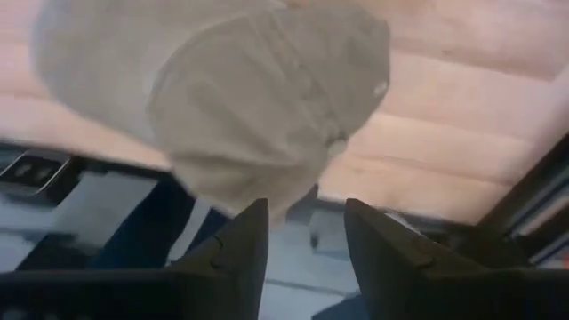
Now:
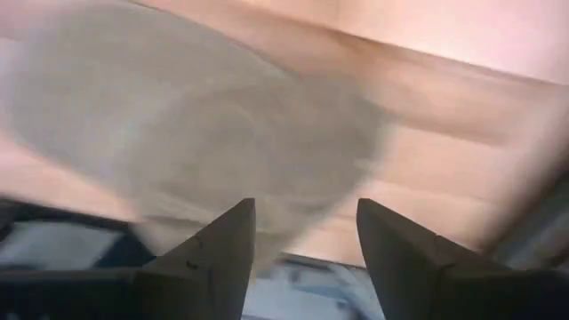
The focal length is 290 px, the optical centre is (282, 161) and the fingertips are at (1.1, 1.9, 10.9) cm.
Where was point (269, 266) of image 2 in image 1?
[298, 207]
